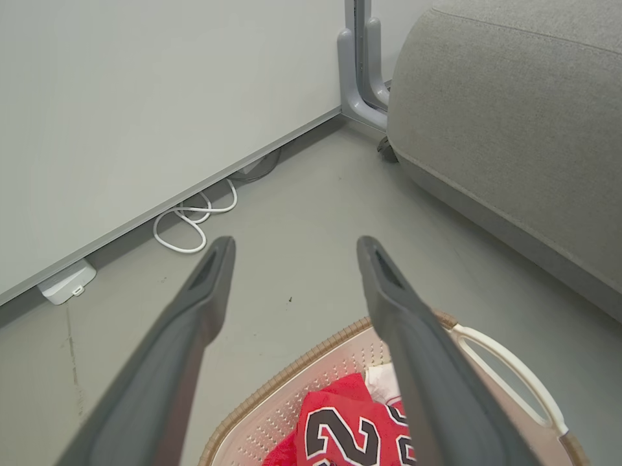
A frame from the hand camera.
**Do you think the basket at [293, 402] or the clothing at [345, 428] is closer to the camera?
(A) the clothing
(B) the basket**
(A) the clothing

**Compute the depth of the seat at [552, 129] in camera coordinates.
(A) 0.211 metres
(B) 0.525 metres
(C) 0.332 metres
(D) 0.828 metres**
(C) 0.332 metres

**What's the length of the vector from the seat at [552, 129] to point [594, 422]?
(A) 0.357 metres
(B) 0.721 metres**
(A) 0.357 metres

